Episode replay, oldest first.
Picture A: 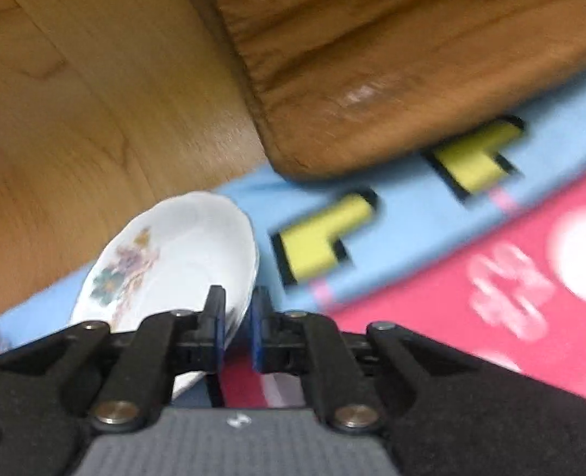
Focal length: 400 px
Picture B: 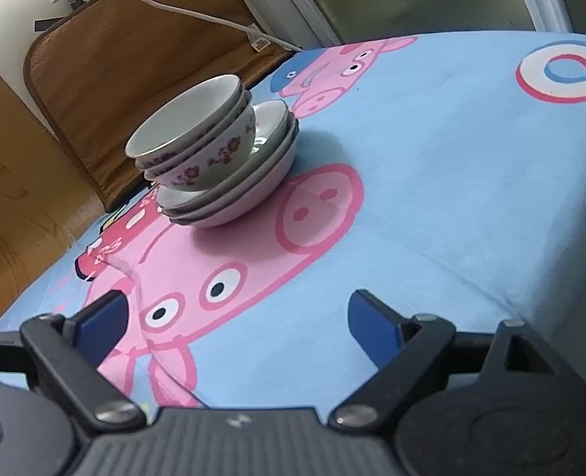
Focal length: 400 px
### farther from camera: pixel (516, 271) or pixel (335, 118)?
pixel (335, 118)

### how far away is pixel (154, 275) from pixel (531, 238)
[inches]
9

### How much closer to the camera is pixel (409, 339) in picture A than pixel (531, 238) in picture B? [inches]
2

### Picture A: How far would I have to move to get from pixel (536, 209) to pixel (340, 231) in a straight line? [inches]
3

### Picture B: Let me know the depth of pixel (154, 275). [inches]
11

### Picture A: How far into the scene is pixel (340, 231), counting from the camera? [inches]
7

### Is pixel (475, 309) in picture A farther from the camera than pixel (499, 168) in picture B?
no

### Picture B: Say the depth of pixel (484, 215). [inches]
6

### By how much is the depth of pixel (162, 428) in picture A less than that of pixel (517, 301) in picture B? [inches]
3

